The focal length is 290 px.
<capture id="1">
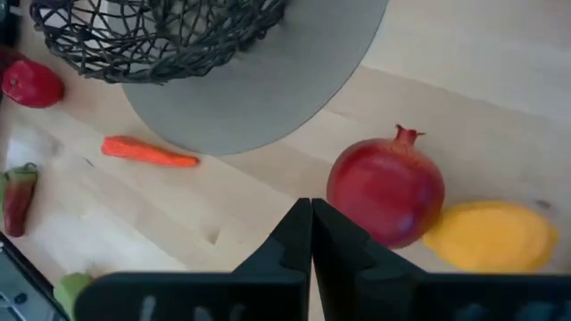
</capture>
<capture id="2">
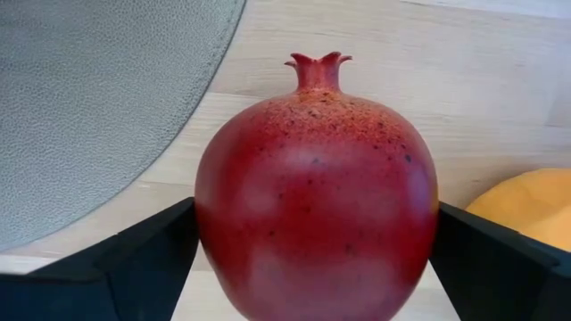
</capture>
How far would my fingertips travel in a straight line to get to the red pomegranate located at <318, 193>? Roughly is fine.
4 cm.
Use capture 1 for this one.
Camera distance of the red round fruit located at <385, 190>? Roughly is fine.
19 cm.
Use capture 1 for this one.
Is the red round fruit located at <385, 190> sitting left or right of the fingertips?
Right.
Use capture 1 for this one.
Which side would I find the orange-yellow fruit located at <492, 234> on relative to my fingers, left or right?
Right.
